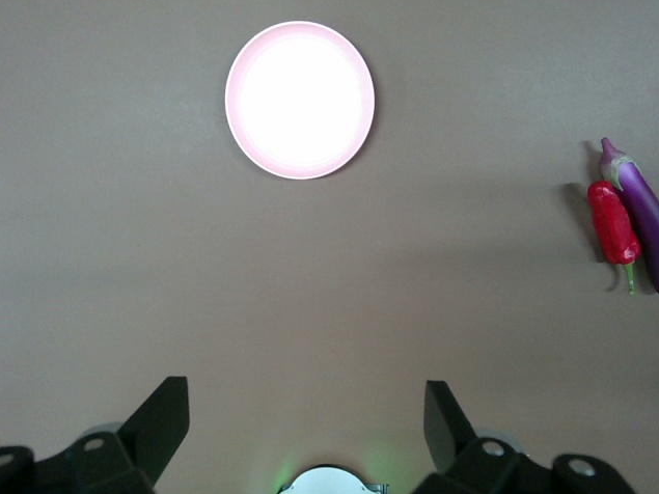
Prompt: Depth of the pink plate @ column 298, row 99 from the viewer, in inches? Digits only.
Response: 22

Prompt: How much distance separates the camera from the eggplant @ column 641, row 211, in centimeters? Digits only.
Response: 53

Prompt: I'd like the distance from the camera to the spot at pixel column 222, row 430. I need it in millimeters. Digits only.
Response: 698

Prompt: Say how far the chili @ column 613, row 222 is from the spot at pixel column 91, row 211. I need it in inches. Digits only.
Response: 30

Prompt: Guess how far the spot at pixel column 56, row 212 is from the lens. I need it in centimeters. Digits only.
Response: 62

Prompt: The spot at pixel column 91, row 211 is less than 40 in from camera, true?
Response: yes

